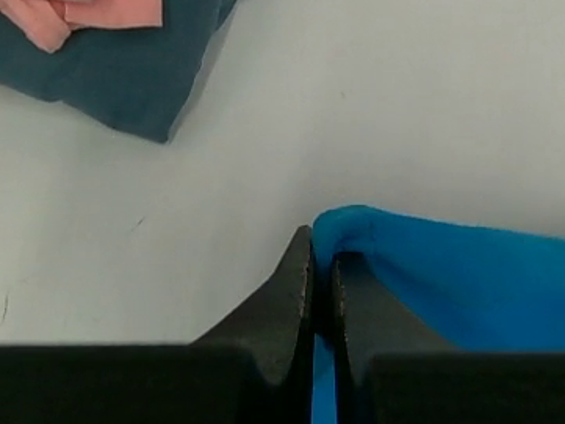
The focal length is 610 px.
Work out how far the spot at (19, 299) is from the camera's viewpoint. Answer in a sentence.

The spot at (19, 299) sits about 36.6 centimetres away.

Say how far the spot at (374, 41) is from the spot at (205, 348). Tell me briefly.

37.6 centimetres or so.

How far away from the viewer does the spot at (49, 130) sit? Answer in a sentence.

The camera is 39.9 centimetres from the spot at (49, 130).

